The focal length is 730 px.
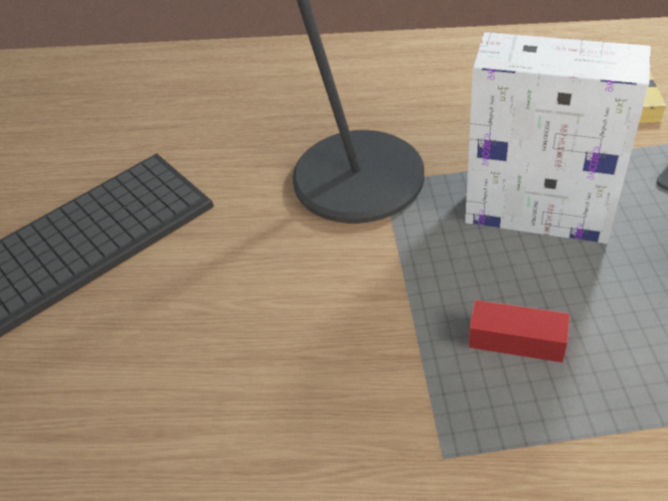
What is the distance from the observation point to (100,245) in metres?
0.848

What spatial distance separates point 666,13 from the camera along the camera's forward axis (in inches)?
96.88

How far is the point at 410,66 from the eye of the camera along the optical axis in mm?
1062

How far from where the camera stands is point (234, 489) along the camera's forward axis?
0.646 meters

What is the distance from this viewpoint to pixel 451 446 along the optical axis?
65.1 cm

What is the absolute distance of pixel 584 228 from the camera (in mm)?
786

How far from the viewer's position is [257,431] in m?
0.682

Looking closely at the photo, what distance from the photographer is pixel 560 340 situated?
0.676 metres

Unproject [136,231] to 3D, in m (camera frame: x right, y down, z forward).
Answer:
(-0.229, -0.023, 0.857)

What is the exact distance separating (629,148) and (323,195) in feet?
1.128

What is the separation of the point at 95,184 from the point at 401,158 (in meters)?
0.392

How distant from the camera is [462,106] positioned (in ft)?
3.231

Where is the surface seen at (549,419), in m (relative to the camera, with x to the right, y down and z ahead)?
(0.196, 0.154, 0.658)

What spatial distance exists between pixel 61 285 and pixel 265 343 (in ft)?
0.805

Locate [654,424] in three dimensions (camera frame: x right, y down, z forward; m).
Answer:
(0.287, 0.156, 0.645)

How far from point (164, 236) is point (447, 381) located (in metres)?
0.379
